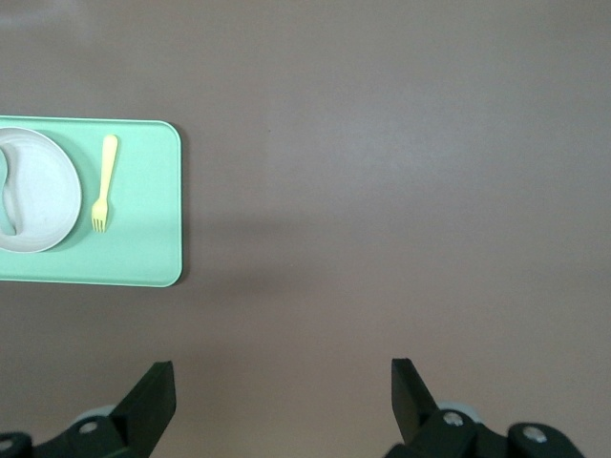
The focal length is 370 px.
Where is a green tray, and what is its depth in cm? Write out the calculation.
Position in the image: (138, 250)
Edges: (91, 119), (91, 282)
Span in the image = 282 − 119 = 163 px
True span ≈ 26.5 cm
Distance from the camera = focal length × true span ÷ span in the image = 370 × 26.5 ÷ 163 = 60.2 cm
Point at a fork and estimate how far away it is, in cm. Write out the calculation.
Position in the image: (109, 147)
Edges: (97, 231), (110, 135)
Span in the image = √((110 − 97)² + (231 − 135)²) = 97 px
True span ≈ 15.7 cm
Distance from the camera = focal length × true span ÷ span in the image = 370 × 15.7 ÷ 97 = 59.9 cm
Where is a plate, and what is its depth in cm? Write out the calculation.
Position in the image: (43, 185)
Edges: (40, 134), (40, 251)
Span in the image = 251 − 134 = 117 px
True span ≈ 18.8 cm
Distance from the camera = focal length × true span ÷ span in the image = 370 × 18.8 ÷ 117 = 59.5 cm
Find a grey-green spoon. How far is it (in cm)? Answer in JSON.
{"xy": [7, 228], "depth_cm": 59.7}
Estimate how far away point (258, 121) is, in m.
0.573
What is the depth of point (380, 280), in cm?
60.1
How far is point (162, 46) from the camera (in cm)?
56.3
